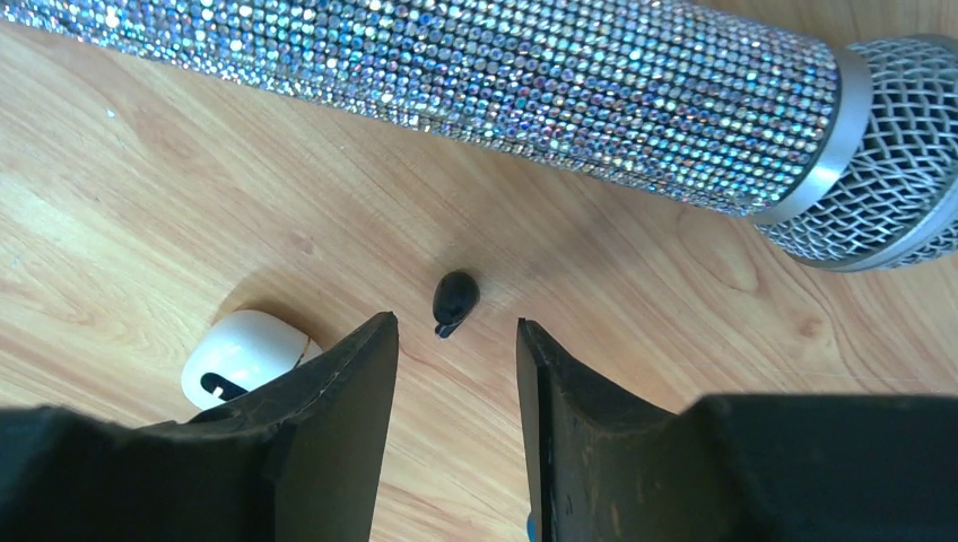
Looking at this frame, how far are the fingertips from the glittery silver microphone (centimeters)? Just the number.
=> 9
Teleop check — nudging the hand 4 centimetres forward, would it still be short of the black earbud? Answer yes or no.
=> no
